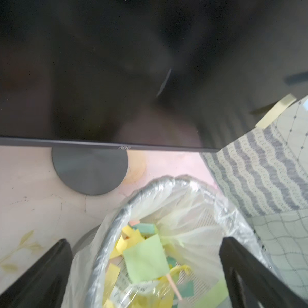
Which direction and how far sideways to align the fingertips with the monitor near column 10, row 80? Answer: 114 mm left.
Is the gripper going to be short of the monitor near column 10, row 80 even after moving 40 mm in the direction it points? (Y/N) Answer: Y.
